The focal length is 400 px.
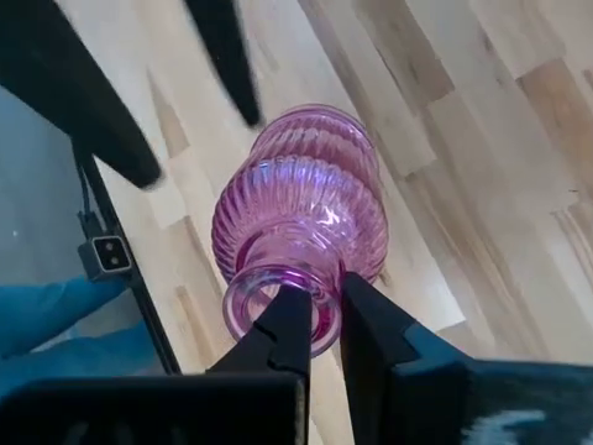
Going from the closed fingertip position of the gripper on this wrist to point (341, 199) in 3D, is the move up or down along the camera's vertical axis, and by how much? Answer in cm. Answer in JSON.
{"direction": "up", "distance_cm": 2.6}

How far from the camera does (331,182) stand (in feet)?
0.420

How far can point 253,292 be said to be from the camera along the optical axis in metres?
0.106

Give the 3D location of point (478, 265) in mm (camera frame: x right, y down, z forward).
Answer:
(166, 39, 368)

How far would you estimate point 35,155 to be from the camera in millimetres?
1689

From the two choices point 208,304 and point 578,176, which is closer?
point 578,176

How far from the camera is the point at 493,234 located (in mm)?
364

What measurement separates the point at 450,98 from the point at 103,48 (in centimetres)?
42.8

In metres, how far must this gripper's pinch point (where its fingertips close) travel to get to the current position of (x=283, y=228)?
0.024

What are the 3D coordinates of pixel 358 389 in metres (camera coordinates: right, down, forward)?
(0.012, 0.032, 0.076)

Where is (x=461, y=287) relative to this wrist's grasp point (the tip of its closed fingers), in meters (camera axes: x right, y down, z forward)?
(0.145, 0.041, 0.264)

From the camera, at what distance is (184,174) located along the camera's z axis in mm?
468

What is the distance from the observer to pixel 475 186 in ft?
1.209

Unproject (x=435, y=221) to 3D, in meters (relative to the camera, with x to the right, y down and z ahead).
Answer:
(0.130, 0.000, 0.380)

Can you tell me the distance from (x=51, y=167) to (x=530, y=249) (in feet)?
5.964

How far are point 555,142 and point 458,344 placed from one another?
197 millimetres

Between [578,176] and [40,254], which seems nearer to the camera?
[578,176]

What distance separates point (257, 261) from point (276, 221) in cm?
1.9

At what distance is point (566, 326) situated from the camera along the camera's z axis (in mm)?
346

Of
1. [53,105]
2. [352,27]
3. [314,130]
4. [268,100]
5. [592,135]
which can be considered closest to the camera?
[53,105]

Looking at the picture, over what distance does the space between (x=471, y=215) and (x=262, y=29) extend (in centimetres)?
29.1

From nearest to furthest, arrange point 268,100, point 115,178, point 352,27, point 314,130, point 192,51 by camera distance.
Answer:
1. point 314,130
2. point 352,27
3. point 268,100
4. point 192,51
5. point 115,178

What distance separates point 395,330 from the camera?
7.2 centimetres

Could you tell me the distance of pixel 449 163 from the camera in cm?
37.6

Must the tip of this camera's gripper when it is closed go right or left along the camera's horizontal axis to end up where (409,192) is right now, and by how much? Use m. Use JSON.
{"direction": "right", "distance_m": 0.101}

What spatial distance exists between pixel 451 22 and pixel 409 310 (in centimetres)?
27.3

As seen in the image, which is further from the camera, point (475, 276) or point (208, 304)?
point (208, 304)
